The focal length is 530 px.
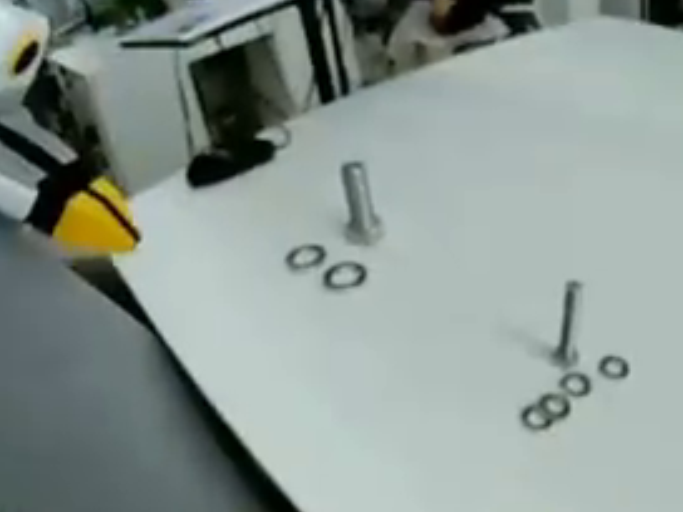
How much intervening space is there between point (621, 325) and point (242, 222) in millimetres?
360

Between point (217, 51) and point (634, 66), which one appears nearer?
point (634, 66)

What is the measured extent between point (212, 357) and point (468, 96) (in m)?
0.523

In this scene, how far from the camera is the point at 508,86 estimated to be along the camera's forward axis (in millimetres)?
724

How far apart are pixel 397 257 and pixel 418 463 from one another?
0.627 feet

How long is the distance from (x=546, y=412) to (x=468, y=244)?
6.90 inches

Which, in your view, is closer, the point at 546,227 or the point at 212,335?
the point at 212,335

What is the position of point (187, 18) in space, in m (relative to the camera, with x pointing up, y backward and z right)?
(0.388, -0.777, -0.250)

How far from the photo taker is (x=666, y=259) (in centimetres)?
36.2

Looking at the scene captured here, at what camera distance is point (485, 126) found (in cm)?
60.8

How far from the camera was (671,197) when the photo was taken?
0.430 meters

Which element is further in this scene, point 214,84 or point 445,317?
point 214,84

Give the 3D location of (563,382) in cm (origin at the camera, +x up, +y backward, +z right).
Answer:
(-7.4, -29.2, 13.3)

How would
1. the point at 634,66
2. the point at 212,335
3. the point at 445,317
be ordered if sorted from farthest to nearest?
the point at 634,66 → the point at 212,335 → the point at 445,317

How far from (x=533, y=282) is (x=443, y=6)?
2362mm

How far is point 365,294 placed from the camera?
0.395 m

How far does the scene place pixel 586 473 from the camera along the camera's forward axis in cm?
24.1

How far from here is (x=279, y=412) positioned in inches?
12.51

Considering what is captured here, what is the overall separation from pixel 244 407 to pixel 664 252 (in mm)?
338

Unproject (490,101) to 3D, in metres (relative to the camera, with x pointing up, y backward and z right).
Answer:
(0.212, -0.680, 0.199)

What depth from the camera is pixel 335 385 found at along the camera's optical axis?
0.328 metres

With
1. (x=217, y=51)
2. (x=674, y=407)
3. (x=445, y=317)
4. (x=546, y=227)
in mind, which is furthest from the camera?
(x=217, y=51)

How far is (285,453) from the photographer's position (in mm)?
292
